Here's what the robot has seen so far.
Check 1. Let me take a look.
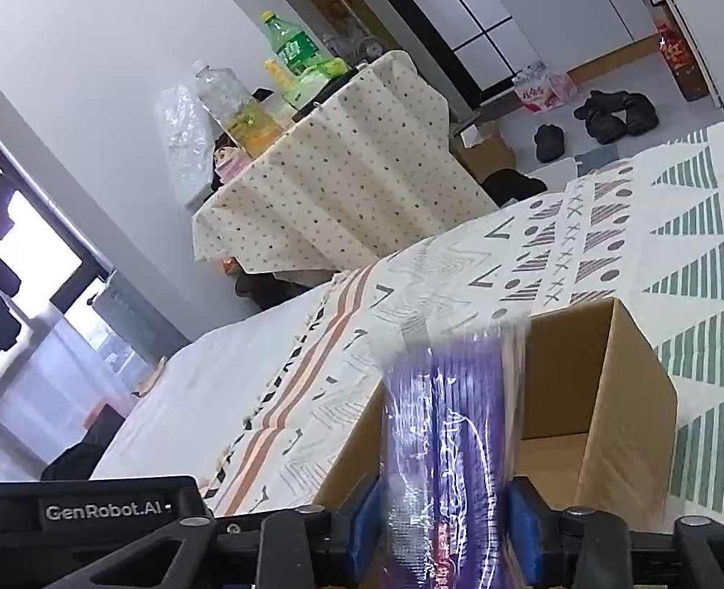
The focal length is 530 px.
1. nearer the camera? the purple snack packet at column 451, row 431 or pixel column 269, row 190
the purple snack packet at column 451, row 431
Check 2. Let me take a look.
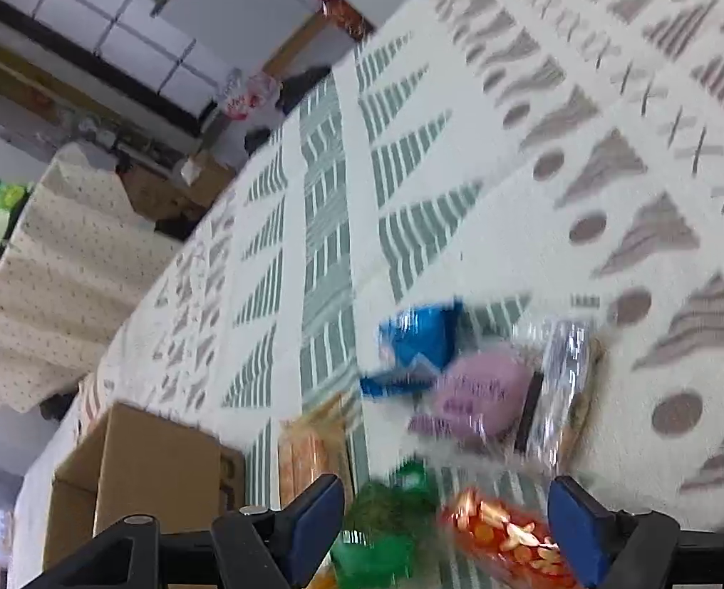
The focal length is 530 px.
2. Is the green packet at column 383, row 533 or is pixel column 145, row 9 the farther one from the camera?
pixel column 145, row 9
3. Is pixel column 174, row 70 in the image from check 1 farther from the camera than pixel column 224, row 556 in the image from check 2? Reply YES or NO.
YES
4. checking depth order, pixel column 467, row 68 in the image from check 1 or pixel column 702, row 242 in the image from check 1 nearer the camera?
pixel column 702, row 242 in the image from check 1
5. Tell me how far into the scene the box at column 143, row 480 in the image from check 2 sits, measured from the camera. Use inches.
10.1 inches
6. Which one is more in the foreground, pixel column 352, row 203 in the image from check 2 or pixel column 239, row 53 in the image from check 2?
pixel column 352, row 203 in the image from check 2
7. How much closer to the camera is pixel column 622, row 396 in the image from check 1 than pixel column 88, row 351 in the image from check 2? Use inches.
27.8 inches
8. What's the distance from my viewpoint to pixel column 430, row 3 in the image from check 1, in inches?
113.0 inches
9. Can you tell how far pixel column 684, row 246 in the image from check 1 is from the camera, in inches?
14.4 inches
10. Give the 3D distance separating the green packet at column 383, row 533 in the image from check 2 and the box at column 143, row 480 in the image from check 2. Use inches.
6.1 inches
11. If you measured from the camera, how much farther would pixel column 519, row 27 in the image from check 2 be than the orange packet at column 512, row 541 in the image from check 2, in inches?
6.5 inches
